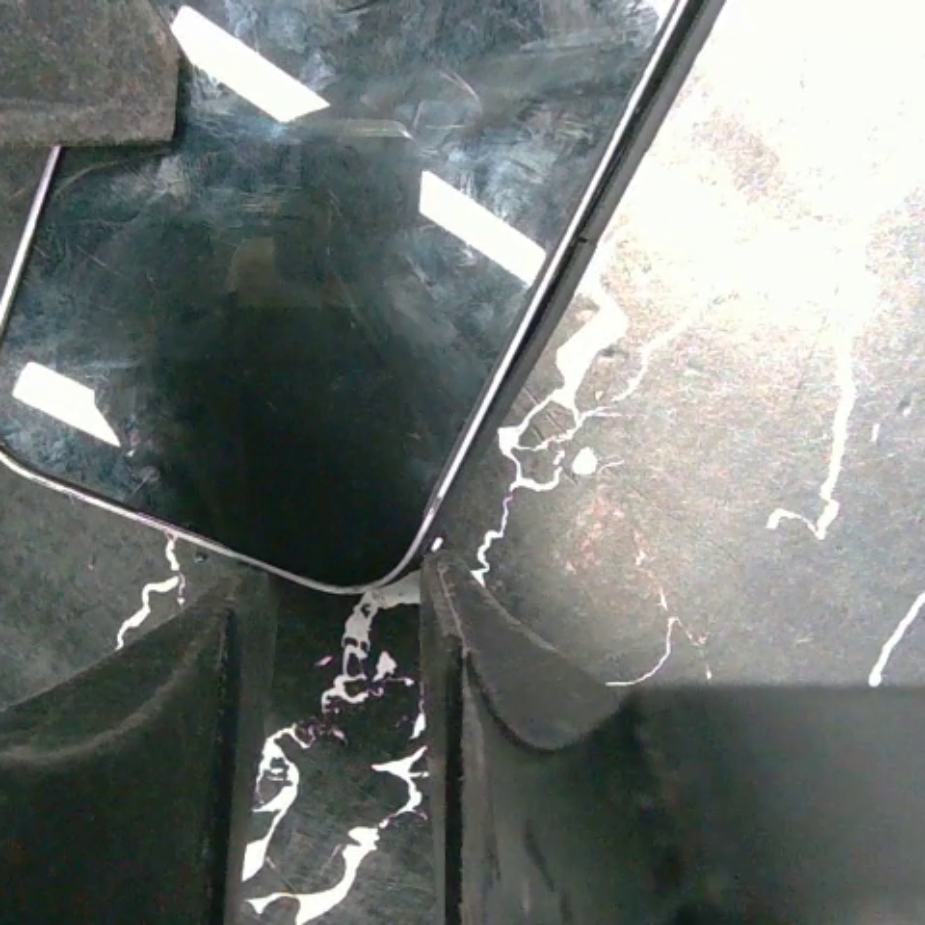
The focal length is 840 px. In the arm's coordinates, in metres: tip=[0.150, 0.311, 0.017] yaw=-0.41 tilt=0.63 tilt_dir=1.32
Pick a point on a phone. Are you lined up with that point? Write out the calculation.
Phone: pixel (293, 280)
Going straight down, the gripper lands at: (348, 561)
Error right in the image: about -0.004 m
Error up in the image: about 0.051 m
Image right, in the arm's axes = (cos(yaw), sin(yaw)) = (cos(-0.41), sin(-0.41)) = (0.917, -0.399)
Image up, in the arm's axes = (-sin(yaw), cos(yaw)) = (0.399, 0.917)
Move = error right * image right + error up * image up = -0.004 * (0.917, -0.399) + 0.051 * (0.399, 0.917) = (0.017, 0.048) m
Target = tip + move = (0.150, 0.311) + (0.017, 0.048) = (0.167, 0.359) m
Distance to move = sqrt(0.017^2 + 0.048^2) = 0.051 m
Lined up (within 0.02 m)? 0.051 >= 0.02, so no
